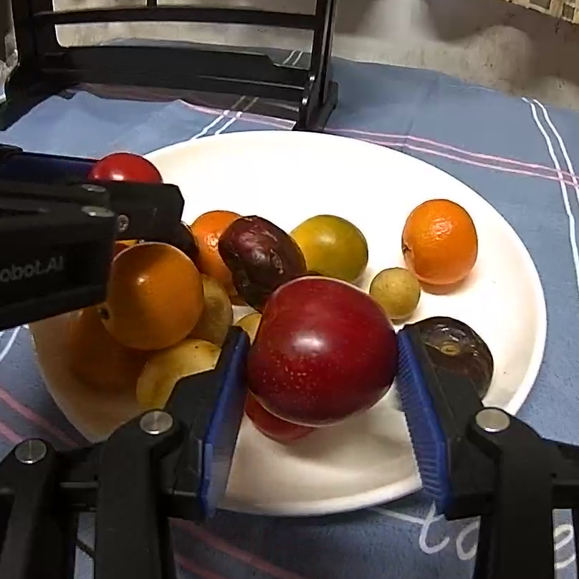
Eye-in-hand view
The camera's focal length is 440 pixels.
Q1. open gripper how much for the red fruit at (322, 358)? Give it in centimeters. Roughly is fine. Just the number.
A1. 4

Q2. which one closer to camera, the red fruit at (322, 358) or the white plate?
A2. red fruit

